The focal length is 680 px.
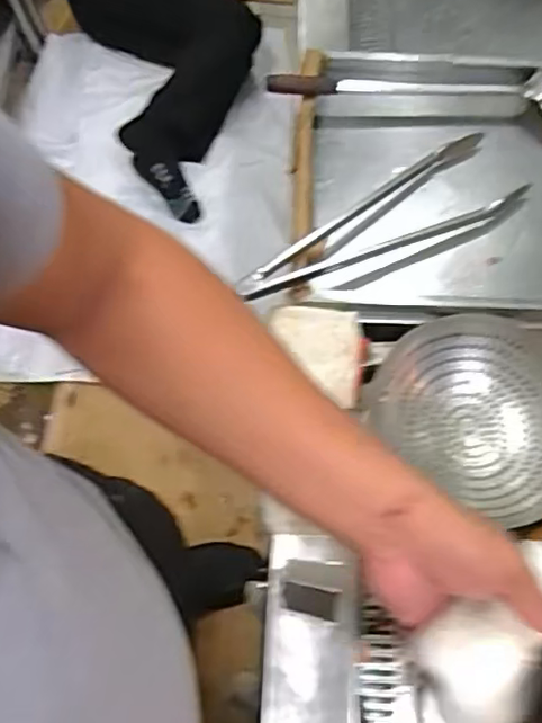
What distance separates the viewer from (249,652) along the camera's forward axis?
1373mm

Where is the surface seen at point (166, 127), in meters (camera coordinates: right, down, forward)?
(-0.264, -0.619, 1.774)

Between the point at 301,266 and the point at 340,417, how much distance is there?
1.156ft

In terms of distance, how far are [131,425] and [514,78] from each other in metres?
1.050

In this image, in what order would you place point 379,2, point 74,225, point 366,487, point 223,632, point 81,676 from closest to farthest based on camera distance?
point 81,676
point 74,225
point 366,487
point 379,2
point 223,632

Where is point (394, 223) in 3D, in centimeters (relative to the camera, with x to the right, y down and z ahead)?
(15.6, -17.3, 82.3)

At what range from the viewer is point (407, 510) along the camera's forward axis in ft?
1.408

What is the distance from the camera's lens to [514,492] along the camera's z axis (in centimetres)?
74.6

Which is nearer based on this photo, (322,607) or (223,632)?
(322,607)

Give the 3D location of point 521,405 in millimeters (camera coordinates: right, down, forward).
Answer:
(299, 50, 787)

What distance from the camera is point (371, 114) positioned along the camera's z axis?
0.890 m

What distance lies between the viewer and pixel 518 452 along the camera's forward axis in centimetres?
76.7

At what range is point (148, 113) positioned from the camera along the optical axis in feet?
5.828

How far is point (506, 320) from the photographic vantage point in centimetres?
77.2

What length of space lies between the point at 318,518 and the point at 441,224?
48.3 cm

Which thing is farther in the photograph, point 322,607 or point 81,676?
point 322,607

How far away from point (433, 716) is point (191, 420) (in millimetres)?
469

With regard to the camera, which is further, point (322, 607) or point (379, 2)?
point (379, 2)

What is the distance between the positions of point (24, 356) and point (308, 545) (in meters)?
1.020

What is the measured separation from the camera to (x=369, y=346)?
0.813 metres

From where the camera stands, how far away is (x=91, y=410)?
154.3cm

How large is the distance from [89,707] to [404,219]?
653 millimetres

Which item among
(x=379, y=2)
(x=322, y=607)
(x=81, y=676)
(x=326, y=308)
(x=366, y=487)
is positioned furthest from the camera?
(x=379, y=2)
